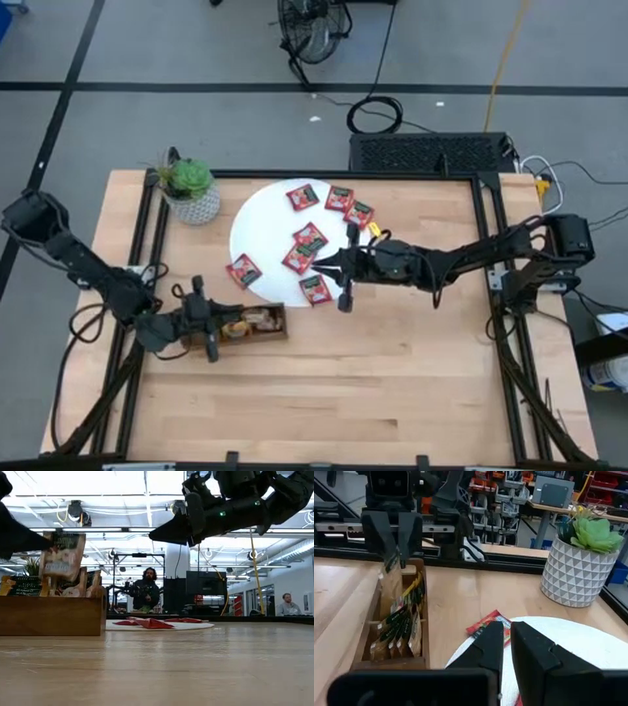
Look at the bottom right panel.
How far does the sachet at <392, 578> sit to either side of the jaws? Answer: Left: 11.4 centimetres
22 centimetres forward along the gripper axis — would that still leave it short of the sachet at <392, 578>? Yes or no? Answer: No
